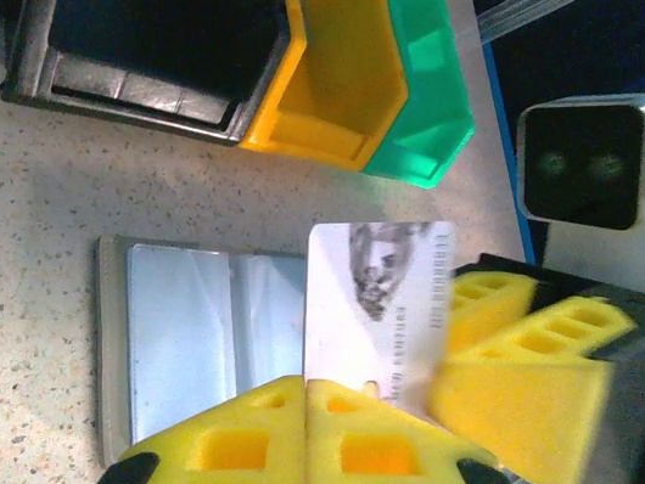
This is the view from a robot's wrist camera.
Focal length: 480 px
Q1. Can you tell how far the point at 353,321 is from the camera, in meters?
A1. The camera is 0.100 m from the point at 353,321.

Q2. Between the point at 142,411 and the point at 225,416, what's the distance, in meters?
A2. Around 0.167 m.

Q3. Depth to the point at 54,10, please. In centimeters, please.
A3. Its depth is about 16.6 cm.

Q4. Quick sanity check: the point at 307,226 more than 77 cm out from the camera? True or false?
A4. false

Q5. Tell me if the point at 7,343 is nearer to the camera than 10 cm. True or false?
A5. false

